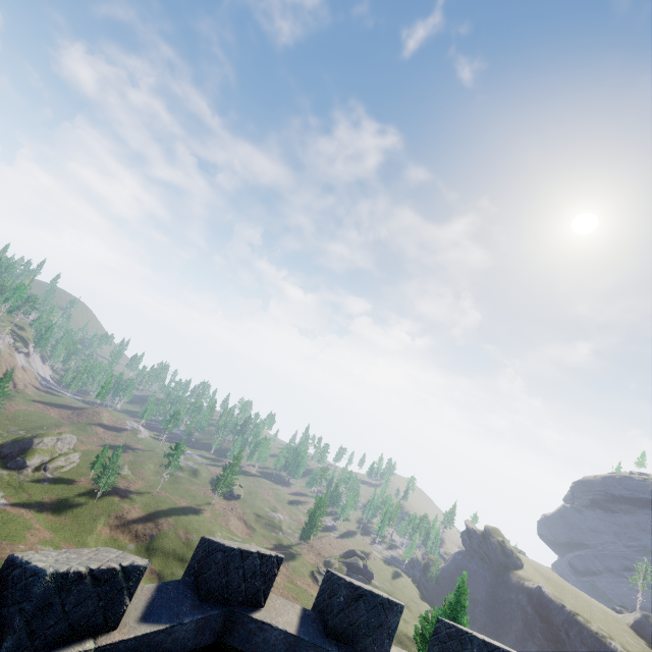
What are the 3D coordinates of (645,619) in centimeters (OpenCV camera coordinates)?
(7446, 6852, 7600)

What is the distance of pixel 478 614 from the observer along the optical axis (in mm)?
77250

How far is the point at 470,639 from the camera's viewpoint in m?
6.87

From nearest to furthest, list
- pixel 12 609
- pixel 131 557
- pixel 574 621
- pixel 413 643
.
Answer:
1. pixel 12 609
2. pixel 131 557
3. pixel 413 643
4. pixel 574 621

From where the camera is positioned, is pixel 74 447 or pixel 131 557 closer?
pixel 131 557

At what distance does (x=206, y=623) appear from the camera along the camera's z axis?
5.61 meters

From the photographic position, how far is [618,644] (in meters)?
61.8

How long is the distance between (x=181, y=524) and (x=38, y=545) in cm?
2488

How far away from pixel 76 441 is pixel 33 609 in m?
96.8

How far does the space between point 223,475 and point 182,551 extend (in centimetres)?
2000

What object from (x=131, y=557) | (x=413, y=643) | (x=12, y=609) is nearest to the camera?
(x=12, y=609)

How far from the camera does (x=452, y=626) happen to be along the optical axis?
7445 millimetres

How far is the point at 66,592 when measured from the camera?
4070 millimetres

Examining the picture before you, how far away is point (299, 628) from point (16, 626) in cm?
463

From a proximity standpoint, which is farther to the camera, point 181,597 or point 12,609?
point 181,597

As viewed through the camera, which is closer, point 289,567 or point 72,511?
point 72,511

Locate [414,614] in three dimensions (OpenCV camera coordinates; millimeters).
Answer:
(19209, 62957, 71062)

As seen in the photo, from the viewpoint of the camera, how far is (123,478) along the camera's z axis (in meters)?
72.5

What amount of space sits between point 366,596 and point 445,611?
18349 millimetres

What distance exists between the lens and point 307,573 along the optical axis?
69.4 metres

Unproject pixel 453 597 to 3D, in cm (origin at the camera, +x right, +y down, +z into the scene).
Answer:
(776, 1647, 1978)

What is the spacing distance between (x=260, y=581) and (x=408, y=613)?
88.1 metres

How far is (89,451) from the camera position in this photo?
77250 millimetres
